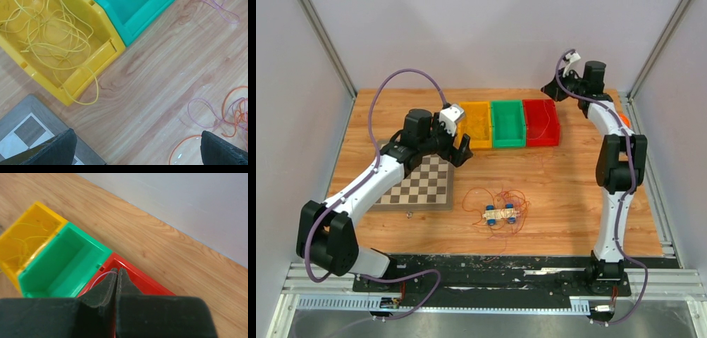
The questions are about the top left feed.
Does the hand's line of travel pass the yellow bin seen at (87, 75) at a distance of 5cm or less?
no
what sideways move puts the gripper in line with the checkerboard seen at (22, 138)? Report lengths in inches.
left by 6.1in
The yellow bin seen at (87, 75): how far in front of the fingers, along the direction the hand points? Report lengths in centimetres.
roughly 14.5cm
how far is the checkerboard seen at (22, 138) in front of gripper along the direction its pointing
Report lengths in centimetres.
roughly 7.2cm
